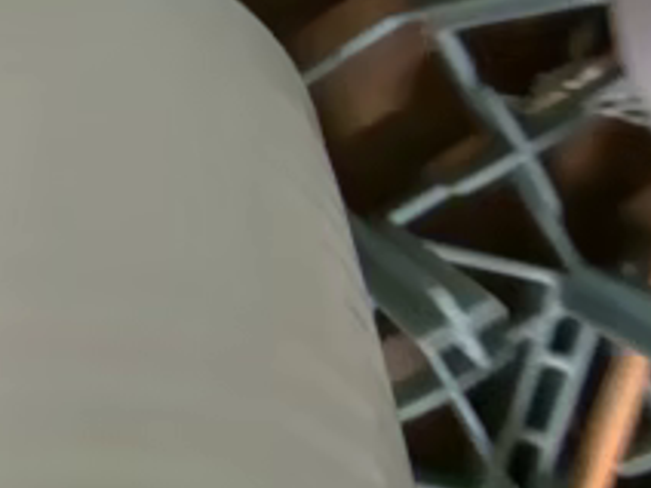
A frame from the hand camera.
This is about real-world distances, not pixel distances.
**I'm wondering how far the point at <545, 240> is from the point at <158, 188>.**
About 0.170 m.

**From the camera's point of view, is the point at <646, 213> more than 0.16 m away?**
yes

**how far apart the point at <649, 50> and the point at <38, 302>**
Best guess: 0.151 m.

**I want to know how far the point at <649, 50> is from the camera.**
Maybe 0.196 m.

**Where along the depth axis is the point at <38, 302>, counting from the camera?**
Its depth is about 0.071 m.

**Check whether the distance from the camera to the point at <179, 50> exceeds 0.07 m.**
yes

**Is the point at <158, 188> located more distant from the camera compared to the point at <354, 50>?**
no

